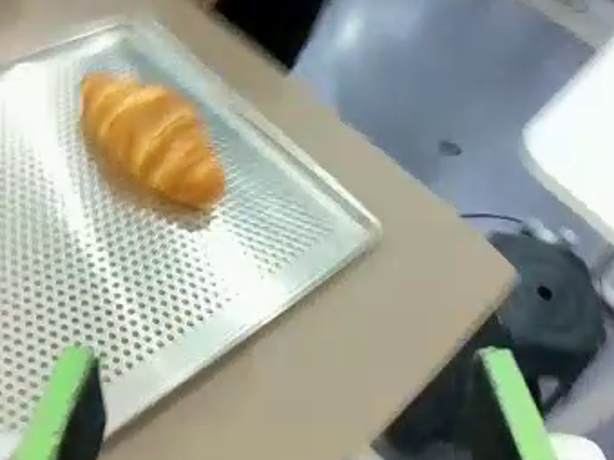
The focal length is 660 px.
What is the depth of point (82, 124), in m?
0.492
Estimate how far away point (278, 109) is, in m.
0.573
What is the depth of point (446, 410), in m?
1.229
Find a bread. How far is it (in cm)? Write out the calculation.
Position in the image: (143, 127)
Opposite edges: (127, 172), (182, 96)
Size in the image = √((182 - 127)² + (172 - 96)²) = 94 px
Real size ≈ 6.9 cm
Depth = focal length × real size / size in the image = 660 × 6.9 / 94 = 48.4 cm
